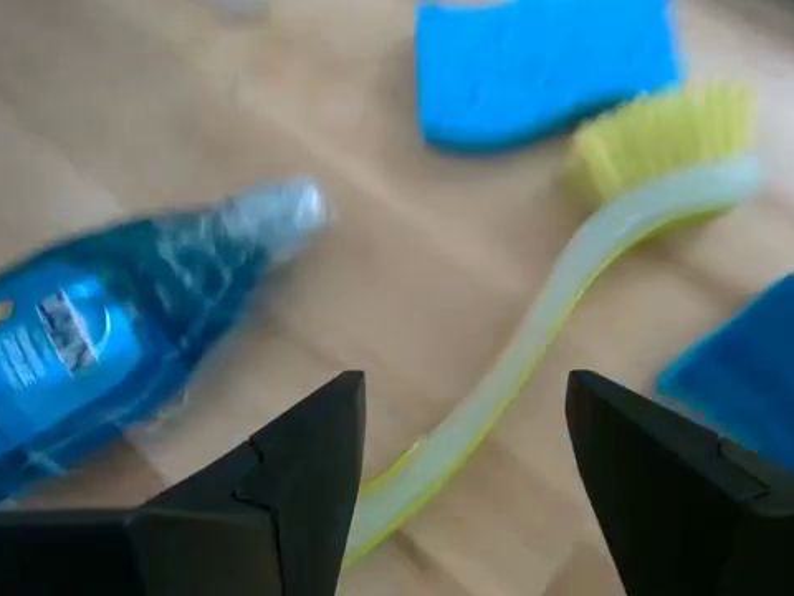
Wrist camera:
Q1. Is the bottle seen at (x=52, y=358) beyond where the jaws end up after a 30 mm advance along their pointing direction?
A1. yep

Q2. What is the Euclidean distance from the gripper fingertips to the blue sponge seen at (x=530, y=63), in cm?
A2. 15.8

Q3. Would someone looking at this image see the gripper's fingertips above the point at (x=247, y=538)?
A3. yep

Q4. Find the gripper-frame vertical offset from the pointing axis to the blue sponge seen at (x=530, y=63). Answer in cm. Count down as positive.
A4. -6.9

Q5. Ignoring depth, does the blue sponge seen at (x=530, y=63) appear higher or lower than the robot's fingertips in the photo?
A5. higher

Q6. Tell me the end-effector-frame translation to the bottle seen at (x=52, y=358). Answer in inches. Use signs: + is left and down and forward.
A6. (5.2, 0.9, 2.3)

